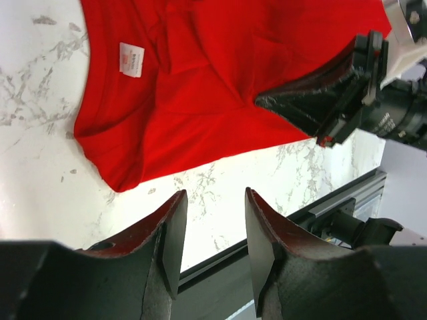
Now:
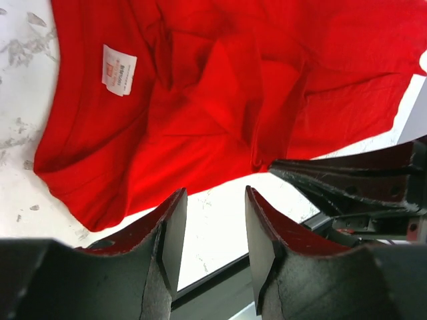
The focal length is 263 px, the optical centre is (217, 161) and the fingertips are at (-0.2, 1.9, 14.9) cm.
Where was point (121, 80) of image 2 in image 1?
[133, 65]
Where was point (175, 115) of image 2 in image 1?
[175, 95]
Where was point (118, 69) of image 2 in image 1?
[131, 57]
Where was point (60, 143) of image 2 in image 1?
[91, 117]
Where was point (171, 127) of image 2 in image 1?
[173, 105]
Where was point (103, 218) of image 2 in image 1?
[125, 182]
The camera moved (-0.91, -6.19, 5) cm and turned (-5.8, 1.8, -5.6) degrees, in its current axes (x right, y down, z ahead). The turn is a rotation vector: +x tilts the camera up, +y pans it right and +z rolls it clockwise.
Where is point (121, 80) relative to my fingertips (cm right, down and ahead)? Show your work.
In image 1: (133, 65)
Lens distortion: small
Without the rotation = (133, 65) rotated by (5.8, -1.8, 5.6) degrees = (131, 24)
Shift in y = 24 − 80 = -56 px
Pixels from centre = 24 − 161 = -137 px
Depth = (focal length × move down − pixels from centre × move ahead) / shift = (263 × (-6.19) − (-137) × 5) / (-56) = (-1627.97 − (-685)) / (-56) = -942.97 / (-56) = 16.8 cm
Right of the camera = (x − centre x) × depth / focal length = (121 − 217) × 16.8 / 263 = -6.1 cm
Down from the camera = (y − centre y) × depth / focal length = (80 − 161) × 16.8 / 263 = -5.2 cm
From the fingertips = (right, down, depth) − fingertips = (-6.1, -5.2, 16.8) − (-0.2, 1.9, 14.9) = (-5.9, -7.1, 1.9) cm
Between the fingers? no
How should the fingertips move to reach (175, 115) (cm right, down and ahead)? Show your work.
In image 1: (175, 95)
Lens distortion: small
Without the rotation = (175, 95) rotated by (5.8, -1.8, 5.6) degrees = (173, 61)
Shift in y = 61 − 115 = -54 px
Pixels from centre = 61 − 161 = -100 px
Depth = (focal length × move down − pixels from centre × move ahead) / shift = (263 × (-6.19) − (-100) × 5) / (-54) = (-1627.97 − (-500)) / (-54) = -1127.97 / (-54) = 20.9 cm
Right of the camera = (x − centre x) × depth / focal length = (175 − 217) × 20.9 / 263 = -3.3 cm
Down from the camera = (y − centre y) × depth / focal length = (115 − 161) × 20.9 / 263 = -3.7 cm
From the fingertips = (right, down, depth) − fingertips = (-3.3, -3.7, 20.9) − (-0.2, 1.9, 14.9) = (-3.1, -5.6, 6.0) cm
Between the fingers? no
